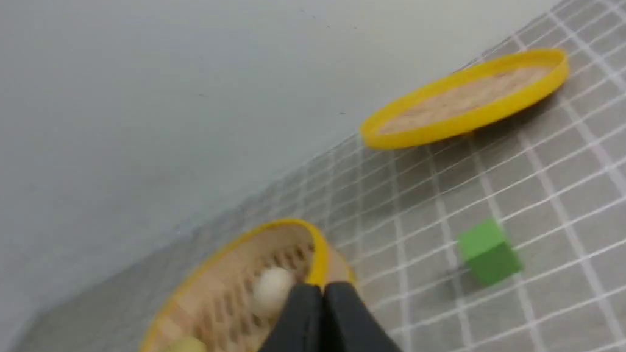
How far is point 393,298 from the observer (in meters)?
0.475

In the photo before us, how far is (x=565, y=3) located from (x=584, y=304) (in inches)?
16.87

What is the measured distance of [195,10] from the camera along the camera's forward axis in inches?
26.60

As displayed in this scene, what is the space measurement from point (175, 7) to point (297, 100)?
0.631 feet

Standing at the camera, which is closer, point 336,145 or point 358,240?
point 358,240

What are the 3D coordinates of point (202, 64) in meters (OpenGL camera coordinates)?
(-0.141, 0.142, -0.706)

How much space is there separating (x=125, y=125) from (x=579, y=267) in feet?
1.883

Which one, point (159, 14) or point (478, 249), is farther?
point (159, 14)

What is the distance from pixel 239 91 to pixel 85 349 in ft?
1.325

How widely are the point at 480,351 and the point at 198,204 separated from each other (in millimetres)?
514

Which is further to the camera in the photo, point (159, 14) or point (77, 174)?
point (77, 174)

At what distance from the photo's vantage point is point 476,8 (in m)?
0.691

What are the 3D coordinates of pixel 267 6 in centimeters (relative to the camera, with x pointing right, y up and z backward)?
(-5.6, 20.8, -67.9)

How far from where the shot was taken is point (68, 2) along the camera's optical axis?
0.659m

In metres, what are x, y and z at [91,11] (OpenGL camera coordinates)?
(-0.268, 0.198, -0.665)

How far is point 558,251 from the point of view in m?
0.415

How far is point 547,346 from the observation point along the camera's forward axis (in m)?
0.365

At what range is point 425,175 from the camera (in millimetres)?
584

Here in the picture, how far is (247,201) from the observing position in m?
0.800

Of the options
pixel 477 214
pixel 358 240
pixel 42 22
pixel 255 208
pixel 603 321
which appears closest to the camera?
pixel 603 321

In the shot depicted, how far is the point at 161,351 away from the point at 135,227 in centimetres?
33.7

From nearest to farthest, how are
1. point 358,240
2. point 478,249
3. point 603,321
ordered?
point 603,321, point 478,249, point 358,240

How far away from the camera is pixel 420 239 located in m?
0.513
